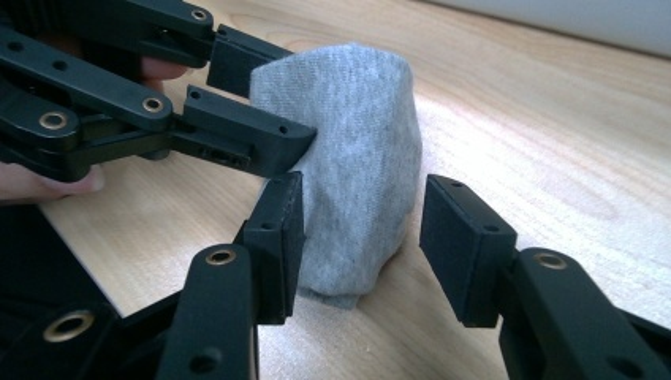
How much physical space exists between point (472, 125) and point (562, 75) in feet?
0.135

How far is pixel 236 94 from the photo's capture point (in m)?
0.135

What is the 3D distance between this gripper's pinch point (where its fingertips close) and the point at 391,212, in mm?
18

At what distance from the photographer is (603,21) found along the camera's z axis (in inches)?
4.98

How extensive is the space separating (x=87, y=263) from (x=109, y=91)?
9.1 centimetres

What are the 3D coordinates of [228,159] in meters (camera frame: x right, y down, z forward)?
(-0.034, -0.010, 0.111)

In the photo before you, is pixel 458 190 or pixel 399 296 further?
pixel 399 296

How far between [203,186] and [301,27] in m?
0.094

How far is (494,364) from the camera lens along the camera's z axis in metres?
0.101

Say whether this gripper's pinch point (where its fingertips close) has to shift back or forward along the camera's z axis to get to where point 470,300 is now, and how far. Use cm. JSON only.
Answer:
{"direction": "back", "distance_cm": 4.2}

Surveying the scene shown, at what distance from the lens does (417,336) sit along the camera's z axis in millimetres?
109

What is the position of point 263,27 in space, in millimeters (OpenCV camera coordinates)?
(-38, -86, 182)

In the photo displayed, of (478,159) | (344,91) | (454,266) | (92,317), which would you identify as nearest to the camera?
(92,317)

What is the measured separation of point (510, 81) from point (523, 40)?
22 mm

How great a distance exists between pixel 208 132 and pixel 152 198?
65 mm

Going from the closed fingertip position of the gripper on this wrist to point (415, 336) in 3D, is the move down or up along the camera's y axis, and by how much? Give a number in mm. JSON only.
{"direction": "down", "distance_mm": 40}

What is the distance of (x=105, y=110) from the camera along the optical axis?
0.091m

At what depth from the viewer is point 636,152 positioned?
4.59 inches

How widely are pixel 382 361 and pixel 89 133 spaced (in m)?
0.107

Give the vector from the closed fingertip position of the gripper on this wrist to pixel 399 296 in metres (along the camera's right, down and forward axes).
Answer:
(0.013, 0.029, 0.002)

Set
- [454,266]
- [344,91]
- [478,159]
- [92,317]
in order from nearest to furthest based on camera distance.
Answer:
[92,317]
[454,266]
[344,91]
[478,159]

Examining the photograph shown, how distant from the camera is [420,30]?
15.8 centimetres

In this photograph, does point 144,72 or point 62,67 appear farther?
point 144,72

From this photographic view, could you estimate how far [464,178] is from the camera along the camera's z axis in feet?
0.413

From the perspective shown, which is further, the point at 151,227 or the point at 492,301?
the point at 151,227

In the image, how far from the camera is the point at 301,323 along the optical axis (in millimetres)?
118

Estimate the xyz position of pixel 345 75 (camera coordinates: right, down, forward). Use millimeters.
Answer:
(3, -34, 101)
